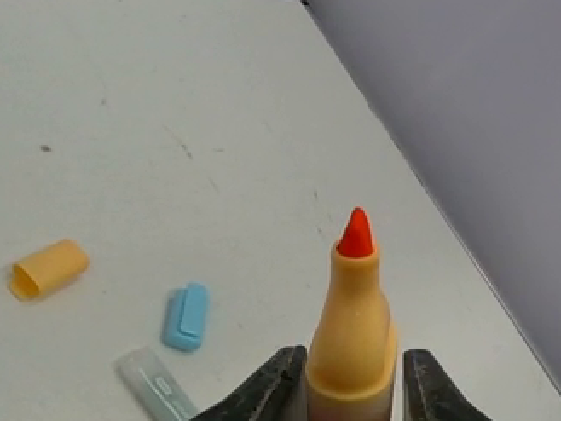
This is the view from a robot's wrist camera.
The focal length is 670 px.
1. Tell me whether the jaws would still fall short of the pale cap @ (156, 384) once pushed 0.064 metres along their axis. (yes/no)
yes
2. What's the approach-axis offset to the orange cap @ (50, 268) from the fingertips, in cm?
roughly 18 centimetres
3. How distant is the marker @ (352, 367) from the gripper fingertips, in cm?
roughly 4 centimetres
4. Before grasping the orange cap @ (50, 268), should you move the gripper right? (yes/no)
no
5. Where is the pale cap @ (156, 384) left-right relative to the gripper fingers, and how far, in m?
left by 0.13 metres
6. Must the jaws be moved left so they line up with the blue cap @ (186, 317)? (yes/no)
yes
